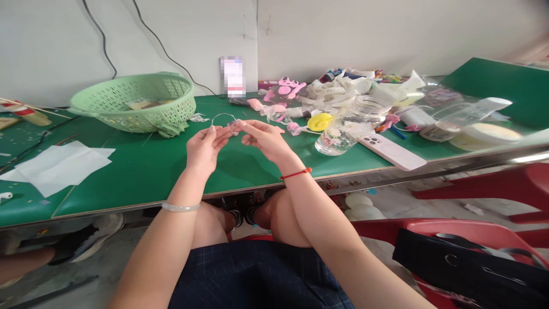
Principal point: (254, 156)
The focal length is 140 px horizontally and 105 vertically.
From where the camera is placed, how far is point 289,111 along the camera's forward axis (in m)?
0.477

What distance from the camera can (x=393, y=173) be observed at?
1106mm

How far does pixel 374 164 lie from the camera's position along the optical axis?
1.158 feet

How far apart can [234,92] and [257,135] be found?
45.4cm

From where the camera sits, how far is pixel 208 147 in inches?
10.01

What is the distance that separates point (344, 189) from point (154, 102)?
1.328m

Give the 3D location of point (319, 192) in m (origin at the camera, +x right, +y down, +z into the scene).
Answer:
(0.111, 0.082, 0.232)

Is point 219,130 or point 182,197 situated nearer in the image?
point 182,197

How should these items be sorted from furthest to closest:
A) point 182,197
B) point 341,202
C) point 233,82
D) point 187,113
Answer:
point 341,202 > point 233,82 > point 187,113 > point 182,197

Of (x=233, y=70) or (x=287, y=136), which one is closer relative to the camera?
(x=287, y=136)

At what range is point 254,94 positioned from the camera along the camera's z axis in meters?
0.573

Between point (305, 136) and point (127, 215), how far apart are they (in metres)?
0.955

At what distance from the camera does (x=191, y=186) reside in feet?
0.755

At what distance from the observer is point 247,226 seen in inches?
34.48

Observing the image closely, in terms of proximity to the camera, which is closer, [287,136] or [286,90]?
[287,136]

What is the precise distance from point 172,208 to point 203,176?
0.253 feet

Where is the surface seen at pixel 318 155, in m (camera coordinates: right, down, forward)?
(0.167, -0.006, 0.360)

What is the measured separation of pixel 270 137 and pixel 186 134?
11.43 inches

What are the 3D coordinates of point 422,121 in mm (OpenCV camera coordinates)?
(517, -142, 418)

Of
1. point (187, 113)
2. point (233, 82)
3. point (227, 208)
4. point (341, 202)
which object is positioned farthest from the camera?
point (341, 202)

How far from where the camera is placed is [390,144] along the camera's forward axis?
36.9 centimetres

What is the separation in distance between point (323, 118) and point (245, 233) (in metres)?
0.919

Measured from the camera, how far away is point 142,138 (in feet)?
1.301
